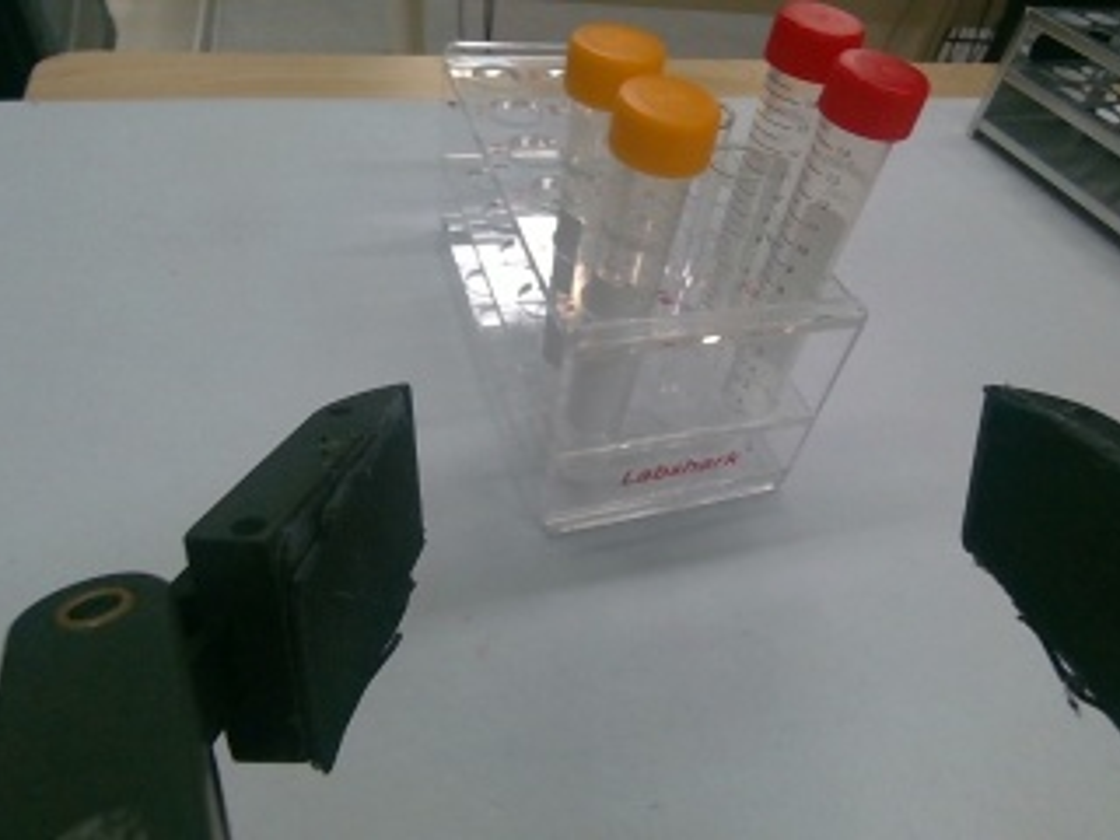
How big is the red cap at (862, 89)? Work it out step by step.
True span ≈ 1.9 cm
Endpoints: (832, 76), (918, 115)
Apparent span = sqrt((918 - 832)^2 + (115 - 76)^2) = 94 px
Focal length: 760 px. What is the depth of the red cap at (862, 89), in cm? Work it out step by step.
Depth = focal length * true span / apparent span = 760 * 1.9 / 94 = 15.4 cm
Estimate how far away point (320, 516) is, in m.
0.07
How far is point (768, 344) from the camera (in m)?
0.20
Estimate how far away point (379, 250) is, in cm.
29.5
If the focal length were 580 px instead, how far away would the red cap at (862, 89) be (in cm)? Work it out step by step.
Depth = focal length * true span / apparent span = 580 * 1.9 / 94 = 11.7 cm
